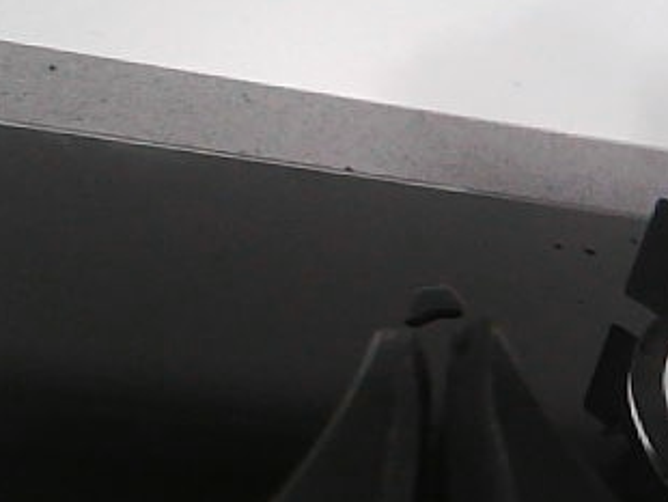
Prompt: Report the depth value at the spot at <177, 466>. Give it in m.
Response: 0.365 m.

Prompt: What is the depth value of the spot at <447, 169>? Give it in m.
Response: 0.562 m.

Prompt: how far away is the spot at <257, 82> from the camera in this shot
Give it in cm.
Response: 60.5 cm.

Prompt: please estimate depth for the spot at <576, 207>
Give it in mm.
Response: 549 mm.

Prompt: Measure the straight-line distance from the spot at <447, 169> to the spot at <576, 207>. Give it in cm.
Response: 7.1 cm.

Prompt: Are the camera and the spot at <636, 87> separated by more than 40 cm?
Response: Yes.

